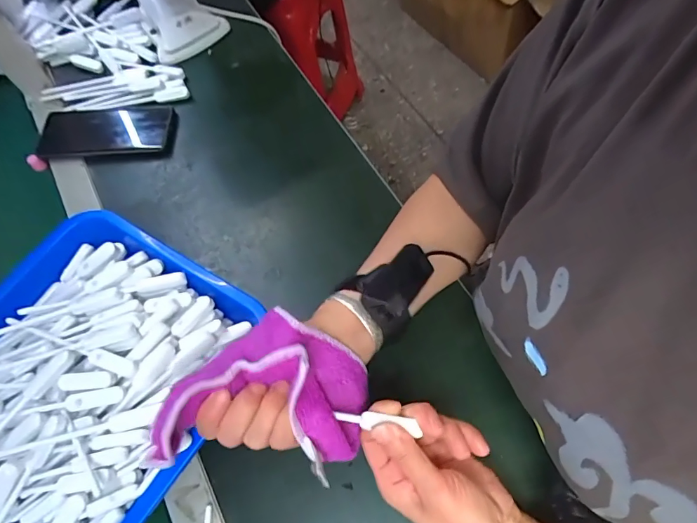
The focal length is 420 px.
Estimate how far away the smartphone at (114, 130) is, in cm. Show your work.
Opposite edges: (39, 137), (176, 130)
Actual span across the view ≈ 17.4 cm
Span in the image = √((176 - 39)² + (137 - 130)²) = 137 px
Depth = focal length · actual span / span in the image = 420 · 17.4 / 137 = 53.3 cm
